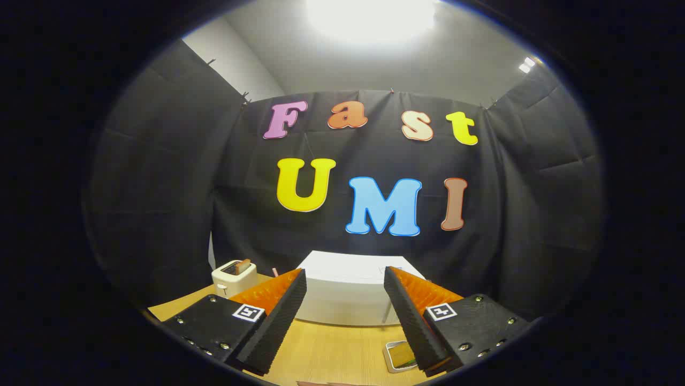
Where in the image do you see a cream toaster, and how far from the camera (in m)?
(234,277), 0.441 m

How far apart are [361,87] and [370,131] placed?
434mm

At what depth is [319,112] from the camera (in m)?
0.878

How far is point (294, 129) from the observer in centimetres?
87.6

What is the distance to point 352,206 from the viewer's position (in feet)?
2.638

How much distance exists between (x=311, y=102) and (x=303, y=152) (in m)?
0.391

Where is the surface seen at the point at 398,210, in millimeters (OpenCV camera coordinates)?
(237, 55, 779)

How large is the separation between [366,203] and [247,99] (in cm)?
125.4

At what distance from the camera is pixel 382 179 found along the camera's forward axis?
801mm

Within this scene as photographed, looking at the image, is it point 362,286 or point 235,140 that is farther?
point 235,140

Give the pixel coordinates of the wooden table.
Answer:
[332, 348]

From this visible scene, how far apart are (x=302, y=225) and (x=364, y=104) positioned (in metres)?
0.826

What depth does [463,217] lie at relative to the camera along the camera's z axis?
0.759 metres

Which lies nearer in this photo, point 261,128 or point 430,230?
point 430,230

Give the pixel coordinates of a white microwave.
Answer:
(342, 292)

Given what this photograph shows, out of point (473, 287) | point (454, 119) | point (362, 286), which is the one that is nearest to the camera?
point (362, 286)

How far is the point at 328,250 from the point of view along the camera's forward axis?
797 millimetres

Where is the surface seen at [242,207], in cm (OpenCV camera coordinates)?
(-56.5, 4.8, 83.1)

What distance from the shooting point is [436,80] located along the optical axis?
1456mm

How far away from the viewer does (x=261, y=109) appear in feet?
2.966
